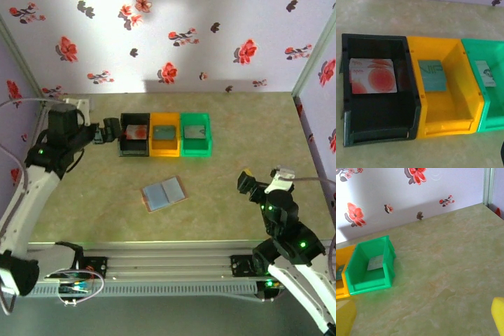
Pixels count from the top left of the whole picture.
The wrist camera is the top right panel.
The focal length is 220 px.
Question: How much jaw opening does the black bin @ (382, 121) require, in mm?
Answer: 119 millimetres.

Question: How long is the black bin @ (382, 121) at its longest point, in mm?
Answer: 182 millimetres.

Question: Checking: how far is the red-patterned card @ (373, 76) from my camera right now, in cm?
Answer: 42.9 centimetres.

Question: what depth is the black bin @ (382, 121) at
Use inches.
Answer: 15.6 inches.

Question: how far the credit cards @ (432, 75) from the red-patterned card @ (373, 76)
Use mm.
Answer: 128 millimetres.

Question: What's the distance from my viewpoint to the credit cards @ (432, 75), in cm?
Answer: 47.0 centimetres.

